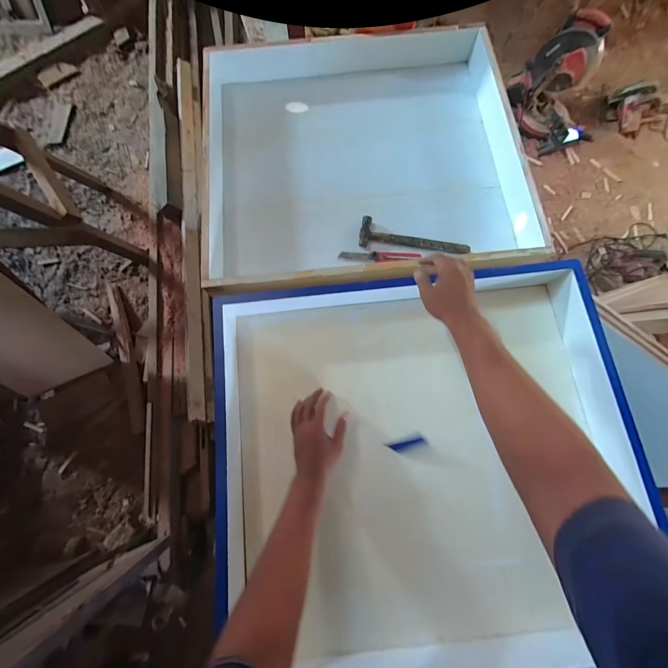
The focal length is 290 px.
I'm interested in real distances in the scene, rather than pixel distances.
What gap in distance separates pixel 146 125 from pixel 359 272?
2.037 metres

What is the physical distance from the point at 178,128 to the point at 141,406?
4.646 ft

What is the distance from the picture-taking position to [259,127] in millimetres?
837

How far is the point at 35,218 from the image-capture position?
1.096m

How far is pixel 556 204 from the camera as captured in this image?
68.19 inches

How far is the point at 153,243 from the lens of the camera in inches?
57.96

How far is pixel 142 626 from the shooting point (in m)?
1.183

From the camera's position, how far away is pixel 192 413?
4.030 ft

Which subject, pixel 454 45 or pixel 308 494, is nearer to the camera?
pixel 308 494

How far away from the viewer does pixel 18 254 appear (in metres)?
1.593

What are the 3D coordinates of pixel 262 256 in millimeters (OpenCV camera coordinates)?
(-181, -194, 736)

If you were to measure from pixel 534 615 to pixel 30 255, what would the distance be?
2435mm

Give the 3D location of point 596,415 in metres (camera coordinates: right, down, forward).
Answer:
(0.532, 0.166, 0.594)

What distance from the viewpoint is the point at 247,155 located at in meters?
0.812

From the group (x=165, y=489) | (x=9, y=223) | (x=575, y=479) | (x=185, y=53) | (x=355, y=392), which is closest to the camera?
(x=575, y=479)

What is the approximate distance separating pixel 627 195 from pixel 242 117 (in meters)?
2.203

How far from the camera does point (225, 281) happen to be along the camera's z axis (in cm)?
62.4

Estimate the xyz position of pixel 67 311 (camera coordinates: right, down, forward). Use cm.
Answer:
(-137.1, -11.4, 150.4)

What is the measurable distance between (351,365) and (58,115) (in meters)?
2.555

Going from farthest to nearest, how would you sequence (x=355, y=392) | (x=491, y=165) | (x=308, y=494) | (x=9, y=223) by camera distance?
(x=9, y=223) > (x=491, y=165) > (x=355, y=392) > (x=308, y=494)

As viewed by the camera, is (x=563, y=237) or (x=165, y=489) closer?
(x=165, y=489)

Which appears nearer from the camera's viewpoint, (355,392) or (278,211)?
(355,392)

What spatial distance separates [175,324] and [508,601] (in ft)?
4.694
